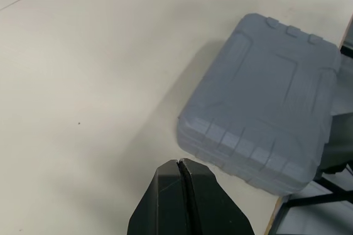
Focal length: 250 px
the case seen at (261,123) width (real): 11.9 cm
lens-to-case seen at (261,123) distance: 20.6 cm
